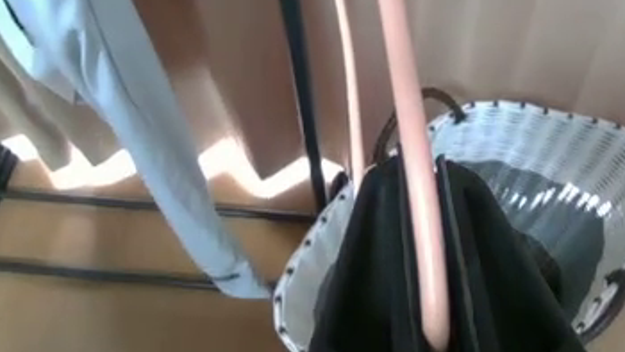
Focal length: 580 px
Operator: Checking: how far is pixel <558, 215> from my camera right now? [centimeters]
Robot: 92.9
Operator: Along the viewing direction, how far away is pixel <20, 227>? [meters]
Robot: 1.229
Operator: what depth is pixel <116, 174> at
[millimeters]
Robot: 1250
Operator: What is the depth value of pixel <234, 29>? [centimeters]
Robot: 88.9
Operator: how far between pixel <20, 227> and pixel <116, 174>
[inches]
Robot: 8.4
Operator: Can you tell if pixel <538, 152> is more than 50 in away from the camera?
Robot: No.
